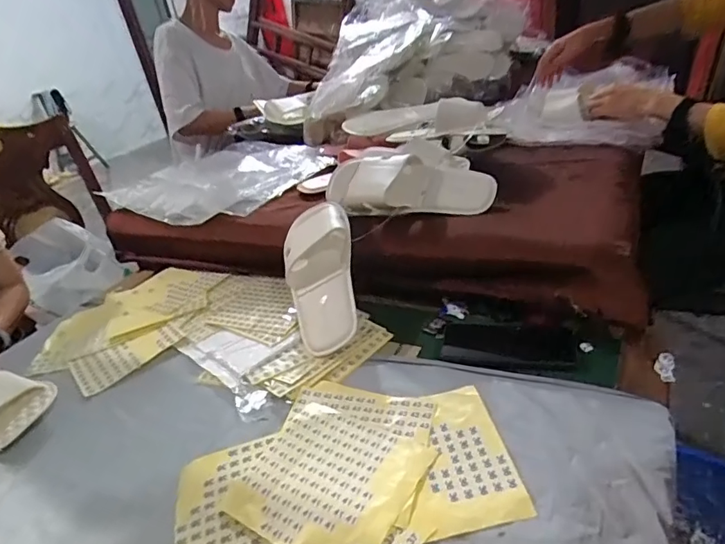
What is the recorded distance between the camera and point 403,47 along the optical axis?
1284 mm

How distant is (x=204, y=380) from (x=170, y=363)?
0.080 m

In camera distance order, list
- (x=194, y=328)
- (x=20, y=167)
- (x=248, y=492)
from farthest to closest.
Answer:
1. (x=20, y=167)
2. (x=194, y=328)
3. (x=248, y=492)

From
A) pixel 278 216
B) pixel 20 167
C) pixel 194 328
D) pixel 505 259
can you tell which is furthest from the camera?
pixel 20 167

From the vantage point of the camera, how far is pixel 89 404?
2.224ft

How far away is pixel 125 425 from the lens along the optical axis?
0.639 metres

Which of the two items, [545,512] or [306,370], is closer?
[545,512]

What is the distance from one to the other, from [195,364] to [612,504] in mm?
539

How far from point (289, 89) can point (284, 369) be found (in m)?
1.414

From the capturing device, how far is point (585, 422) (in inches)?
20.07

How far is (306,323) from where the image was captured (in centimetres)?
70.5

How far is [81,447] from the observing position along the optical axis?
24.07 inches

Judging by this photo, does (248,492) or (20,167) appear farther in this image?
(20,167)

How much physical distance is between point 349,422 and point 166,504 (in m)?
0.211

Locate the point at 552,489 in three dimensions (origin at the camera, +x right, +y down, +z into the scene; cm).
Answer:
(17.5, 20.0, 45.2)

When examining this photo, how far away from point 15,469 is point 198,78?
1.198m

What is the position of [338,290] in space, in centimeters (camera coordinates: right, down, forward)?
(-3.4, 2.6, 70.0)

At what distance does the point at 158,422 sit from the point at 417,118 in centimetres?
78.3

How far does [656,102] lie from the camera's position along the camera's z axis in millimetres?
945

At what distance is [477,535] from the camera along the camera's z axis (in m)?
0.426

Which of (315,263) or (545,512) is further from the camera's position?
(315,263)

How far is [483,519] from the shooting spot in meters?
0.436

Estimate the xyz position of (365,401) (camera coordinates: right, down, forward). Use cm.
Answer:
(0.3, 15.6, 59.0)
